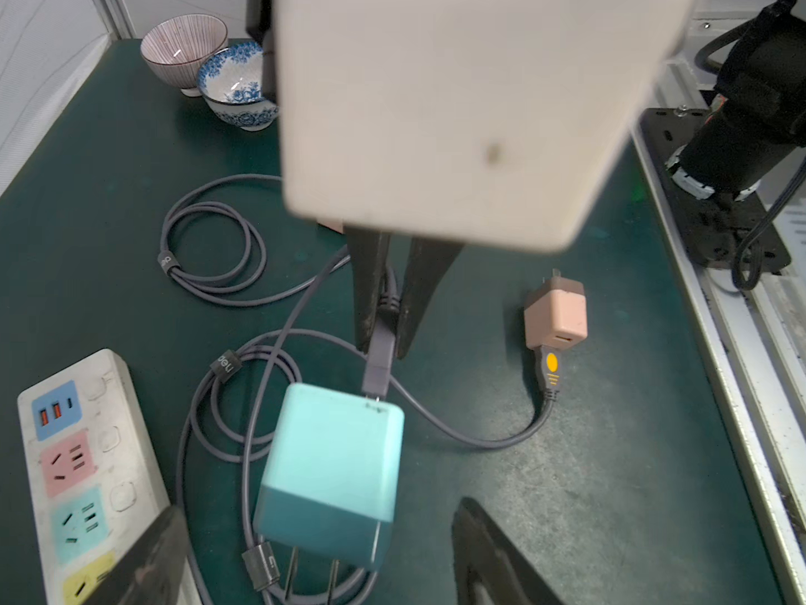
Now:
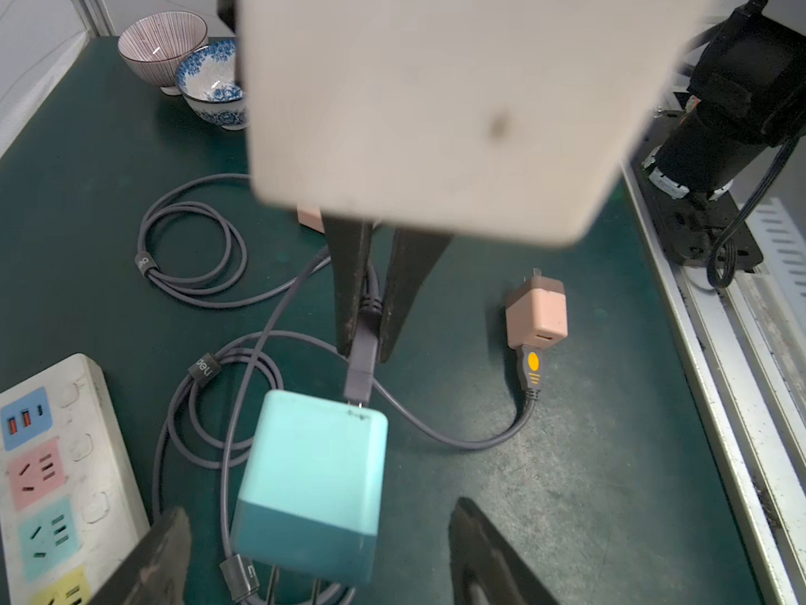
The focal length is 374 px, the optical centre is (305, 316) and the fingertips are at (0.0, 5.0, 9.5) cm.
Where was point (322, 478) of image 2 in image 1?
[341, 466]
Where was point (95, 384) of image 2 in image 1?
[121, 379]
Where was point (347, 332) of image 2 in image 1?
[365, 329]
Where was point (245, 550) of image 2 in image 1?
[268, 532]
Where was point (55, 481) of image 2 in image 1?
[85, 470]
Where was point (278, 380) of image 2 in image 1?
[298, 377]
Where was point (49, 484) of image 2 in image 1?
[79, 474]
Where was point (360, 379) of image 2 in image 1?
[378, 374]
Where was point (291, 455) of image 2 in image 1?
[311, 444]
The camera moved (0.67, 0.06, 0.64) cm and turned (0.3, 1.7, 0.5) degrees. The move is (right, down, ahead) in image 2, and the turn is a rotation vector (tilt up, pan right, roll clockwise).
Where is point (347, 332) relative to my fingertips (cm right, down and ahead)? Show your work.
In image 1: (365, 329)
Lens distortion: small
With the camera's turn undone = (365, 329) rotated by (-0.3, -1.7, -0.5) degrees = (354, 330)
Disparity in x = 354 − 347 = 7 px, too small to triangulate
Depth by eye ≈ 13.2 cm
Right of the camera = (x − centre x) × depth ÷ focal length = (347 − 305) × 13.2 ÷ 374 = 1.5 cm
Down from the camera = (y − centre y) × depth ÷ focal length = (332 − 316) × 13.2 ÷ 374 = 0.6 cm
Offset = (right, down, depth) − fingertips = (1.5, 0.6, 13.2) − (0.0, 5.0, 9.5) = (1.5, -4.4, 3.7) cm
Is that point where the fingertips would close? no
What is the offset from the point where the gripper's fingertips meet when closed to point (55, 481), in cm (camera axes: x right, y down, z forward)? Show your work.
In image 1: (85, 470)
Lens distortion: small
With the camera's turn undone = (85, 470) rotated by (-0.3, -1.7, -0.5) degrees = (71, 477)
Disparity in x = 71 − 55 = 16 px
Pixels from centre = 71 − 305 = -234 px
Depth = (focal length × move right − pixels from centre × move ahead) ÷ disparity = (374 × 0.67 − (-234) × 0.64) ÷ 16 = (250.58 − (-149.76)) ÷ 16 = 400.34 ÷ 16 = 25.0 cm
Right of the camera ≈ -16.7 cm
Down from the camera ≈ 10.4 cm
Offset = (right, down, depth) − fingertips = (-16.7, 10.4, 25.0) − (0.0, 5.0, 9.5) = (-16.7, 5.4, 15.5) cm
Is that point where the fingertips would close? no
